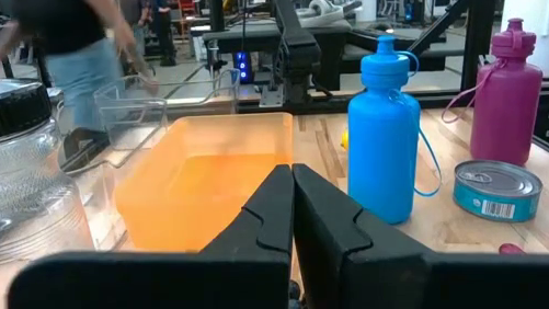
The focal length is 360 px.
> With fingertips that can travel 20 inches in a straight line, would the gripper manage to reach the can near x=499, y=187? Return a boolean.
true
> The orange tray near x=198, y=175 doesn't move. Which way, right or left, does the can near x=499, y=187 need to travel in the image to reach it?
left
> Will moving the gripper forward by 6 inches undershoot the orange tray near x=198, y=175 at the fingertips? Return a boolean.
true
